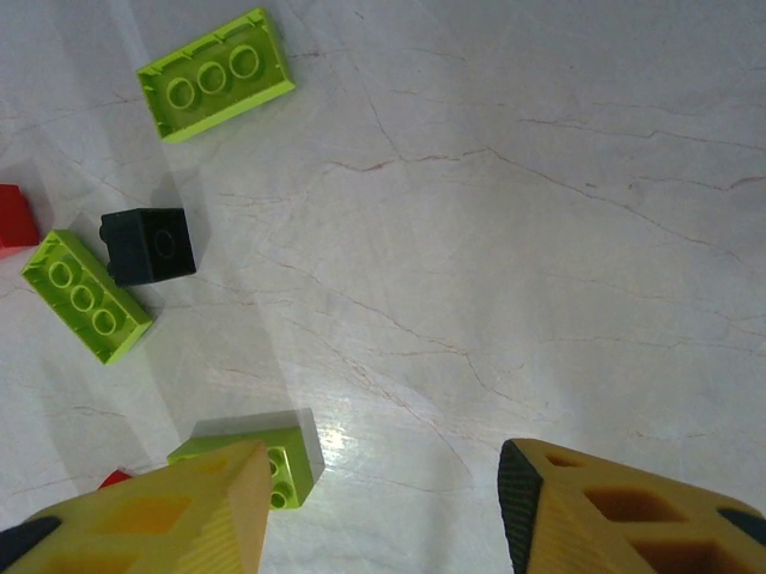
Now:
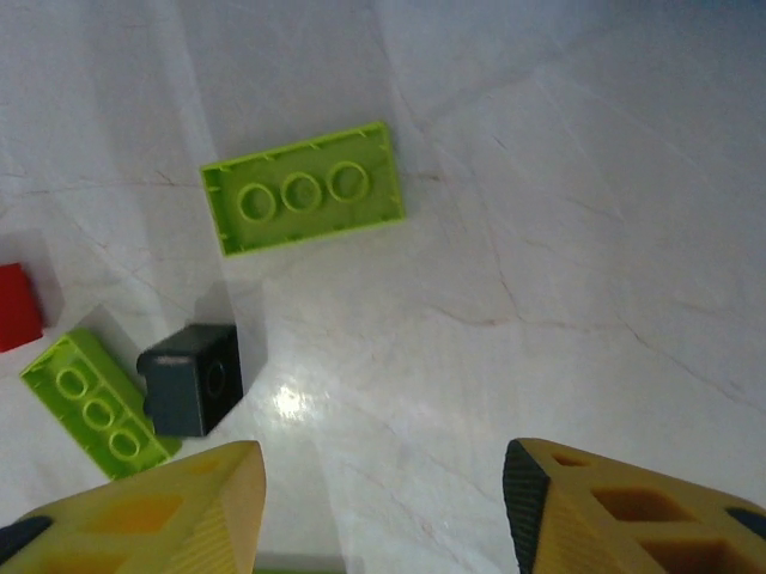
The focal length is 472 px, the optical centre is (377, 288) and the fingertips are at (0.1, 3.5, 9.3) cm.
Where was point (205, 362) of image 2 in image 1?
[151, 223]
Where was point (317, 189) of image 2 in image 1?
[222, 72]
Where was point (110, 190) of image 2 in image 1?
[80, 116]
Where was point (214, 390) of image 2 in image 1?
[164, 253]
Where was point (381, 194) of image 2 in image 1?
[268, 65]
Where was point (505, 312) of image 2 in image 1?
[389, 155]
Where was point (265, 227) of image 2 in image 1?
[189, 111]
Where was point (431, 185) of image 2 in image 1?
[314, 61]
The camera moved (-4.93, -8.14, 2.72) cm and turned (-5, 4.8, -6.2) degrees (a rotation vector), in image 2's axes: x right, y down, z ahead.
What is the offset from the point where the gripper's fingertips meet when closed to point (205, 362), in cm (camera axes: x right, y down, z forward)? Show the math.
Match in image 1: (151, 223)
Lens distortion: small
With the camera's turn undone = (151, 223) rotated by (5, -4.8, 6.2) degrees = (107, 148)
Disparity in y = 148 − 362 = -214 px
Pixels from centre = 148 − 288 = -140 px
Depth = (focal length × move down − pixels from centre × move ahead) ÷ disparity = (472 × (-8.14) − (-140) × 2.72) ÷ (-214) = (-3842.08 − (-380.8)) ÷ (-214) = -3461.28 ÷ (-214) = 16.2 cm
Right of the camera = (x − centre x) × depth ÷ focal length = (205 − 377) × 16.2 ÷ 472 = -5.9 cm
Down from the camera = (y − centre y) × depth ÷ focal length = (362 − 288) × 16.2 ÷ 472 = 2.5 cm
Offset = (right, down, depth) − fingertips = (-5.9, 2.5, 16.2) − (0.1, 3.5, 9.3) = (-6.0, -1.0, 6.9) cm
Between the fingers? no
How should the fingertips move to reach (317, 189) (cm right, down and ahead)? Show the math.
Match in image 1: (222, 72)
Lens distortion: small
With the camera's turn undone = (222, 72) rotated by (5, -4.8, 6.2) degrees = (197, -7)
Disparity in y = -7 − 189 = -196 px
Pixels from centre = -7 − 288 = -295 px
Depth = (focal length × move down − pixels from centre × move ahead) ÷ disparity = (472 × (-8.14) − (-295) × 2.72) ÷ (-196) = (-3842.08 − (-802.4)) ÷ (-196) = -3039.68 ÷ (-196) = 15.5 cm
Right of the camera = (x − centre x) × depth ÷ focal length = (317 − 377) × 15.5 ÷ 472 = -2.0 cm
Down from the camera = (y − centre y) × depth ÷ focal length = (189 − 288) × 15.5 ÷ 472 = -3.3 cm
Offset = (right, down, depth) − fingertips = (-2.0, -3.3, 15.5) − (0.1, 3.5, 9.3) = (-2.1, -6.8, 6.2) cm
Between the fingers? no
